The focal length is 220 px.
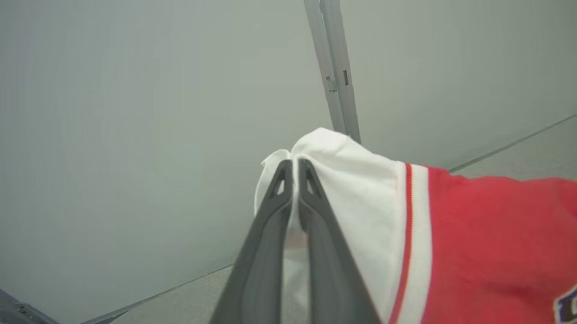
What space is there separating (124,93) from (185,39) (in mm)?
165

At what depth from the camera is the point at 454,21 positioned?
50.7 centimetres

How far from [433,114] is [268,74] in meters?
0.466

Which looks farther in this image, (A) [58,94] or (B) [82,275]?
(B) [82,275]

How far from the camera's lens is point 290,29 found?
17.56 inches

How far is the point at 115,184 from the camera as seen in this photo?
1.646ft

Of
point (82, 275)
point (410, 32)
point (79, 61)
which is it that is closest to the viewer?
point (79, 61)

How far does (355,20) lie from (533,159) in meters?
0.405

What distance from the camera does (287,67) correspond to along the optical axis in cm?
47.3

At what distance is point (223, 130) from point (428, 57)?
0.528 metres

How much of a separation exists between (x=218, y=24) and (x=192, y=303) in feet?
1.523

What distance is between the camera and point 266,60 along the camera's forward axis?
460mm

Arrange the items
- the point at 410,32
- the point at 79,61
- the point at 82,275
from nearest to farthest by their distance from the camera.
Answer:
the point at 79,61, the point at 410,32, the point at 82,275

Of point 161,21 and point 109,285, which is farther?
point 109,285

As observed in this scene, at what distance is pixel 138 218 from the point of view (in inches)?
21.62

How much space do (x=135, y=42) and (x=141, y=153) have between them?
229mm

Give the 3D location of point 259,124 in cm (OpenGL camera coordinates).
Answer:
(-6.8, 7.2, -51.0)

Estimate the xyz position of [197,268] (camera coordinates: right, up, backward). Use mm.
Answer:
(-276, -340, -653)

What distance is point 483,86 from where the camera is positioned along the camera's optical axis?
0.595 meters

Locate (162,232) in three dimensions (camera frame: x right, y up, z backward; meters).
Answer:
(-0.337, -0.206, -0.578)

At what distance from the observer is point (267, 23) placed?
433mm

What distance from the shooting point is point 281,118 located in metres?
0.514

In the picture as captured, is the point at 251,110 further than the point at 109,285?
No
